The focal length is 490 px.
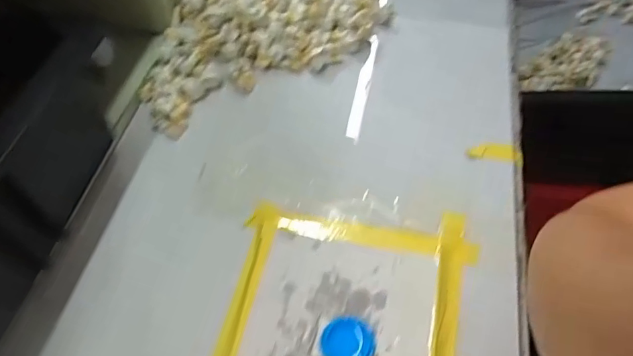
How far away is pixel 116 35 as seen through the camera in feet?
1.338

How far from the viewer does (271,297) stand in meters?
0.301

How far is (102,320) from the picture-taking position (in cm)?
31.2

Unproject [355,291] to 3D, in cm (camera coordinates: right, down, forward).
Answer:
(2.4, 6.8, 29.8)

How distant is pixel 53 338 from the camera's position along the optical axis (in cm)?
30.7

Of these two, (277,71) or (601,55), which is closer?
(277,71)

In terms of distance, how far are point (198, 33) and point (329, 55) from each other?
0.365ft

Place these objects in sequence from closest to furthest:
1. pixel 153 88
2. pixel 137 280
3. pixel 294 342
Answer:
pixel 294 342
pixel 137 280
pixel 153 88

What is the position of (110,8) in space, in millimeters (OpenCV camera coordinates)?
(-164, -137, 400)

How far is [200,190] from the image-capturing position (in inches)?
13.74

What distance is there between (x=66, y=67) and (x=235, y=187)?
18.0 centimetres

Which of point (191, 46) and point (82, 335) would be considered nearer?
point (82, 335)

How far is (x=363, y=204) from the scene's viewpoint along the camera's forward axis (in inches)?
13.15

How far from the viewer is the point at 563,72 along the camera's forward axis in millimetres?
563

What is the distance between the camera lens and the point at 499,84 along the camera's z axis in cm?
42.4

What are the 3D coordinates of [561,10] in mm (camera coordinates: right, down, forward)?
(351, -239, 663)

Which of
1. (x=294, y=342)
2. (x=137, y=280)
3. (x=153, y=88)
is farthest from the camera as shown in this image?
(x=153, y=88)

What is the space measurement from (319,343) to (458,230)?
11.2 cm

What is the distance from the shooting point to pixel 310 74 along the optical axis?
1.346 ft

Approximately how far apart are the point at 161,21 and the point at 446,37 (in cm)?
25.1

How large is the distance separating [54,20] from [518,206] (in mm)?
375

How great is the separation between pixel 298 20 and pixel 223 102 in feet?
0.329
